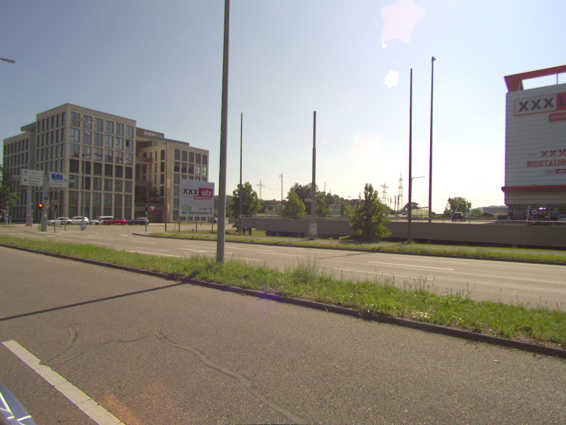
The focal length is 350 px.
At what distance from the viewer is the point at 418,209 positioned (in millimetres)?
79011

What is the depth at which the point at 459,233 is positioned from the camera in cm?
2646

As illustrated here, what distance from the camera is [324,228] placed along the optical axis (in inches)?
1310

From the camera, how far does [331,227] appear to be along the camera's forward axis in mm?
32891

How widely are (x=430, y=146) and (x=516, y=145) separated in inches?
2089

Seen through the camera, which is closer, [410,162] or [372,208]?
[410,162]

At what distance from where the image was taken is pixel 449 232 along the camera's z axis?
1058 inches

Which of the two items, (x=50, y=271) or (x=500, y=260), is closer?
(x=50, y=271)

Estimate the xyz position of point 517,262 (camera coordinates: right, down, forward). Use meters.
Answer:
(9.70, 2.01, 14.81)

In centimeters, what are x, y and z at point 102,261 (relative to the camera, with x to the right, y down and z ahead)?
(-547, 143, 1061)

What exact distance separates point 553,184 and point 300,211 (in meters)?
46.3

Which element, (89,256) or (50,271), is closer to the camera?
(50,271)

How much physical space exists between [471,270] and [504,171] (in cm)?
6997

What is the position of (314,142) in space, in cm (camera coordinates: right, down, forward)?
(244, -526, 2749)

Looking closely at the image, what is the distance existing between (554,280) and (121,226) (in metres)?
68.7

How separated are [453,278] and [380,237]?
16.0 m

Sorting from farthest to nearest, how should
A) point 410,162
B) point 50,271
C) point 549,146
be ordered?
point 549,146 > point 410,162 > point 50,271

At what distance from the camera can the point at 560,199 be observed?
2547 inches

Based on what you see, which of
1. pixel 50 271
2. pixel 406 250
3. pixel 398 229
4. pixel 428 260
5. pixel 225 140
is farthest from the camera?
pixel 398 229

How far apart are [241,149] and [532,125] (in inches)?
2444

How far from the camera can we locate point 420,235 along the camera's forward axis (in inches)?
1107

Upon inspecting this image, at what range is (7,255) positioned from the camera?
1368 centimetres

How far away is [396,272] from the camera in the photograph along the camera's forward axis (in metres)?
10.4
